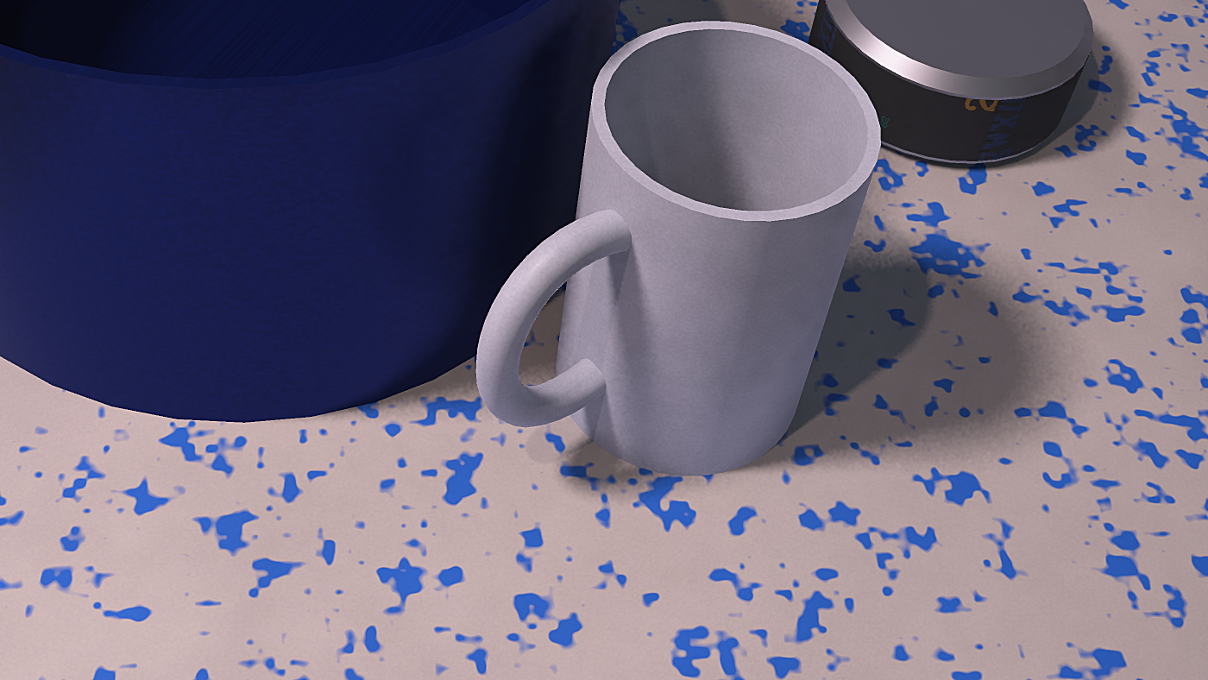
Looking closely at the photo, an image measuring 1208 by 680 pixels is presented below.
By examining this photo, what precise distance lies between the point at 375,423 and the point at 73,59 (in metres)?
0.161

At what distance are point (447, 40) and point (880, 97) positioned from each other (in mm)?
136

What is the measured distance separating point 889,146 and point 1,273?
26.2cm

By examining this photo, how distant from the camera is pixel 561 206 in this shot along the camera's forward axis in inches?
16.97

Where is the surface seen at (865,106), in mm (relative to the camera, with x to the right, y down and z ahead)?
(60, -54, 376)

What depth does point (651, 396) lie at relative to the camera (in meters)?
0.398

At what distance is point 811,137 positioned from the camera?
15.76 inches

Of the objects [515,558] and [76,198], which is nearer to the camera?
[76,198]

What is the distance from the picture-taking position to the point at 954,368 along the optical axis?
45.4 centimetres

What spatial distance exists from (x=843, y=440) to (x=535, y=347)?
8.6cm

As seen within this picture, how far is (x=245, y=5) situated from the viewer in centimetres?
51.3

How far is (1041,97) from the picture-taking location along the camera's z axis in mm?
488

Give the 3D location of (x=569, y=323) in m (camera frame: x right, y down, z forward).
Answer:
(-0.009, -0.004, 0.412)

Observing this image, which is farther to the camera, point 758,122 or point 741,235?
point 758,122

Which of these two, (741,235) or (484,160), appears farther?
(484,160)

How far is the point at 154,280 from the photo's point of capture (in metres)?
0.372

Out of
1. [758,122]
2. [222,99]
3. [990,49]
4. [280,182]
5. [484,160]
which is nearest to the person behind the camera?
[222,99]

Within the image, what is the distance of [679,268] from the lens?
0.363 m

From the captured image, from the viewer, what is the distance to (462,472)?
1.356 ft

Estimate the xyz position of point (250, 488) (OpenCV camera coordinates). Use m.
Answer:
(-0.087, 0.037, 0.403)

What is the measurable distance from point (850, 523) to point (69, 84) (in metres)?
0.215

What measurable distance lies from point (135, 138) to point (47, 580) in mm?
112

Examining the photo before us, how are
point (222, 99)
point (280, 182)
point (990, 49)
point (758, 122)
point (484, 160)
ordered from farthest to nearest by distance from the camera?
1. point (990, 49)
2. point (758, 122)
3. point (484, 160)
4. point (280, 182)
5. point (222, 99)
